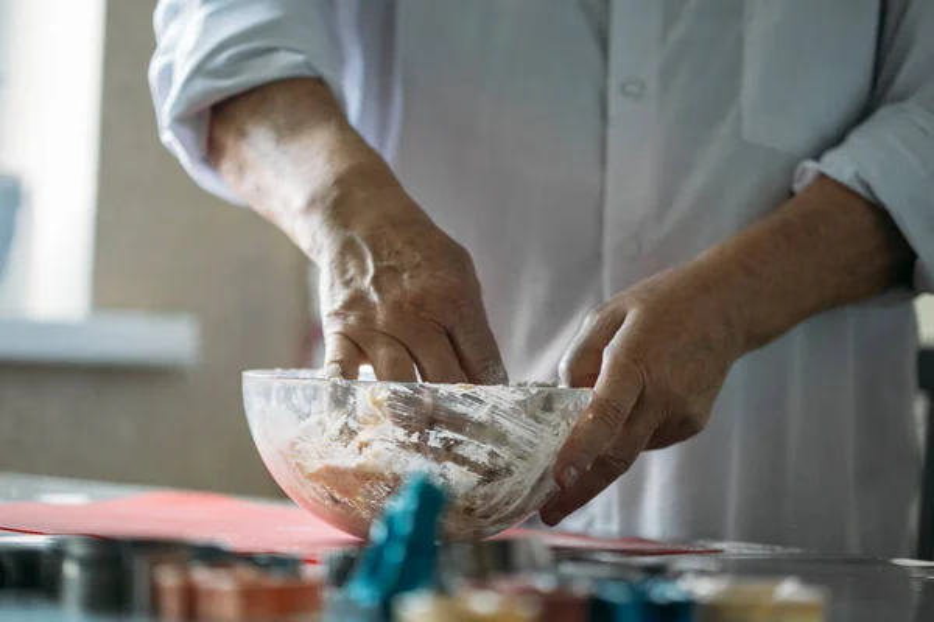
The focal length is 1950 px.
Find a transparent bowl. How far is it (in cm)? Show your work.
Location: (408, 439)
Opposite edges: (252, 433), (554, 454)
Apparent size = √((554 - 252)² + (454 - 433)²) = 303 px
Actual size ≈ 17.9 cm
Depth = focal length × actual size / apparent size = 1950 × 17.9 / 303 = 115.2 cm
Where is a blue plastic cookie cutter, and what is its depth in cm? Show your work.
Location: (399, 549)
Opposite edges: (366, 610), (435, 484)
Apparent size = √((435 - 366)² + (610 - 484)²) = 144 px
Actual size ≈ 6.2 cm
Depth = focal length × actual size / apparent size = 1950 × 6.2 / 144 = 84.0 cm
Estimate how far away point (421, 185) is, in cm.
154.2
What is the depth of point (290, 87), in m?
1.403
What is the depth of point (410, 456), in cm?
114.1
